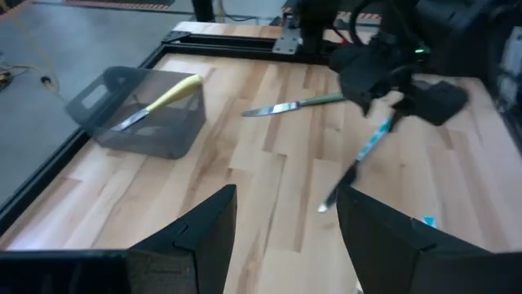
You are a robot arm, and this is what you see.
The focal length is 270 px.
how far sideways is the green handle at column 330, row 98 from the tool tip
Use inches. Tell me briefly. 4.7 inches right, approximately.
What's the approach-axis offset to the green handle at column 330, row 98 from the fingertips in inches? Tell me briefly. 16.7 inches in the pointing direction.
